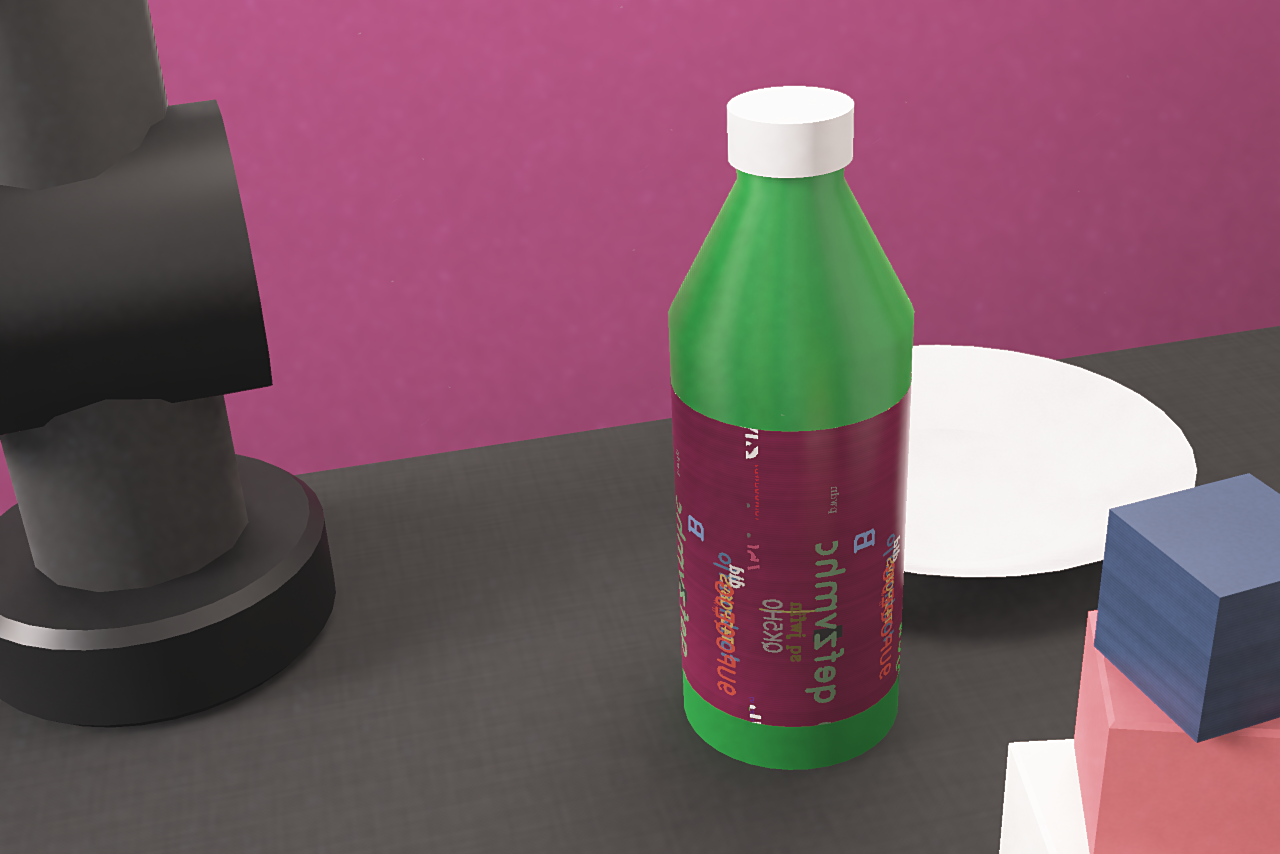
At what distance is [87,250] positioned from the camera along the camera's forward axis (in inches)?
15.89

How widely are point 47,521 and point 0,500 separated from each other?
1.215 ft

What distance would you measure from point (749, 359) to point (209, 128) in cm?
16.7

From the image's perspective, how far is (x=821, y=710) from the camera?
0.417 metres

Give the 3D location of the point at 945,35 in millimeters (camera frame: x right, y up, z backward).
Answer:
(155, 199, -789)

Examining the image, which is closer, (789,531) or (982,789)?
(789,531)

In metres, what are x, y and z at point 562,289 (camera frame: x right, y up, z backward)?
(-0.040, 0.071, -0.805)

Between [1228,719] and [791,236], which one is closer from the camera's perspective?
[1228,719]

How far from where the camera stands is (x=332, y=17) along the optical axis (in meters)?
0.716

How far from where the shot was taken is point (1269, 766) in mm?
251

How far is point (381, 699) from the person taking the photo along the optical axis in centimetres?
46.2

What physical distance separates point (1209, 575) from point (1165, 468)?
29.9 cm

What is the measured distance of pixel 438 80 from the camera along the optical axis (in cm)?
74.0

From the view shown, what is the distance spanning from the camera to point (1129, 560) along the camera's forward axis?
25.4cm

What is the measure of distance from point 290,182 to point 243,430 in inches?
5.34

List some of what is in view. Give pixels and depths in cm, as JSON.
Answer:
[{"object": "bottle", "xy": [791, 448], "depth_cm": 37.8}]

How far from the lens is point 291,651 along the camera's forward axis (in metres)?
0.473

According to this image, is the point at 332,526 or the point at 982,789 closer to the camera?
the point at 982,789
